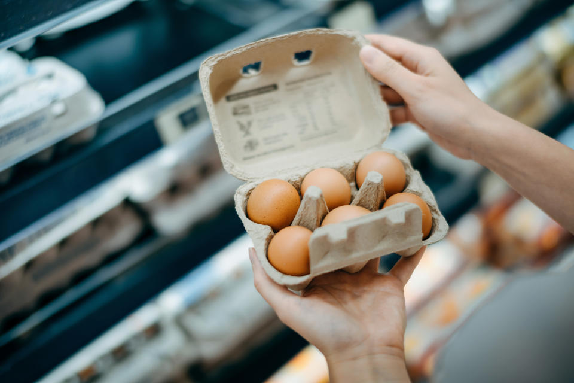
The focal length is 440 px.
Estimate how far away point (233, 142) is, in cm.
38.8
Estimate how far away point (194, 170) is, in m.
0.44
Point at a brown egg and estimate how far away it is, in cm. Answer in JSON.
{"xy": [273, 203], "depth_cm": 34.1}
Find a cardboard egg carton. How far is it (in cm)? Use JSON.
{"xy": [308, 134], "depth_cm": 40.6}
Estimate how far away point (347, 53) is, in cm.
40.2
